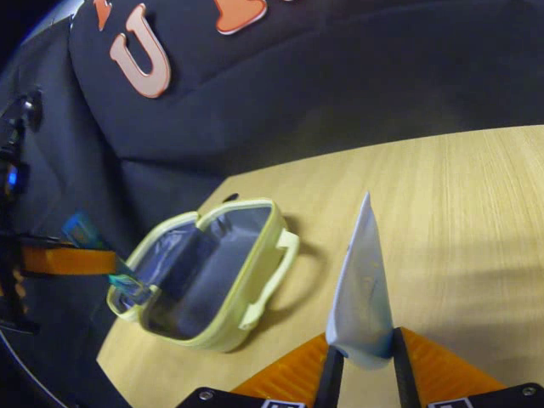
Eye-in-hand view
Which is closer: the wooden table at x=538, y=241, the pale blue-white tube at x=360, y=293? pale blue-white tube
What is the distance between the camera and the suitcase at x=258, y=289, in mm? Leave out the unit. 341
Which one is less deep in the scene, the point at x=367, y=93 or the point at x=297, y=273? point at x=297, y=273
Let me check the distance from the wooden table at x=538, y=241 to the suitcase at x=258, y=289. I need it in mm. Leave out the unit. 361
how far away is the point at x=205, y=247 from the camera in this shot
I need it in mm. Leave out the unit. 525
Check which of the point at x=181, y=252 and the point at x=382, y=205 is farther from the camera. point at x=181, y=252
